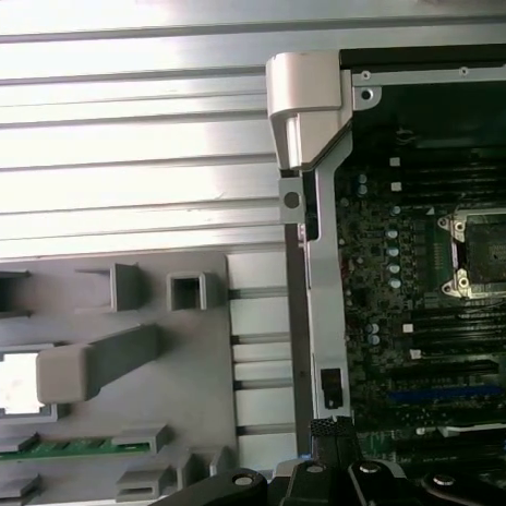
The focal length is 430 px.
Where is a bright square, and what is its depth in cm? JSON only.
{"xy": [9, 386], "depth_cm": 35.3}
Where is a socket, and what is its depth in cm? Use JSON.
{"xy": [493, 254], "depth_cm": 36.3}
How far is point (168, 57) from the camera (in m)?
0.387
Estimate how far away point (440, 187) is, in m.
0.364
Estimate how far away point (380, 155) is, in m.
0.358
